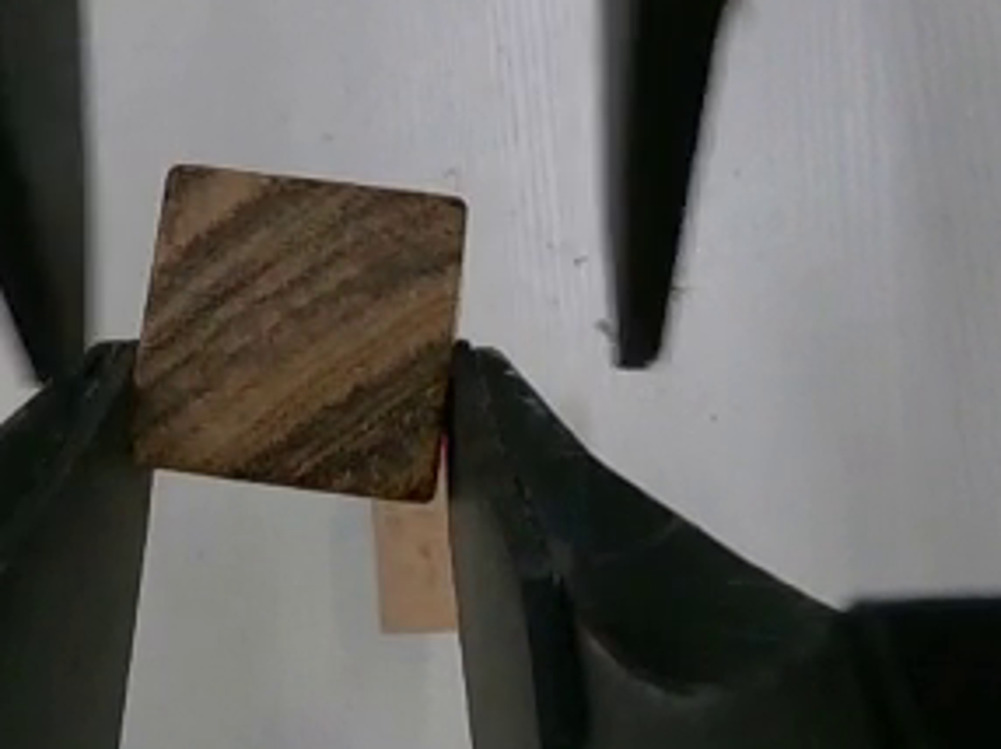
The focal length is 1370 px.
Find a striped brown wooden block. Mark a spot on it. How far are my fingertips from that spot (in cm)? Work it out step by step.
Where the fingertips would meet: pixel (292, 375), depth ≈ 14.9 cm
Striped brown wooden block: pixel (302, 320), depth ≈ 13.0 cm
Forward = object depth - fingertip depth = 13.0 - 14.9 = -1.9 cm
Right of the fingertips ≈ 0.2 cm
Down from the fingertips ≈ -0.7 cm
Distance = √(forward² + right² + down²) = √((-1.9)² + 0.2² + (-0.7)²) = 2.0 cm
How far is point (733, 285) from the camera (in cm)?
45.9
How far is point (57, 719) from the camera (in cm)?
10.1
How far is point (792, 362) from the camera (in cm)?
44.9
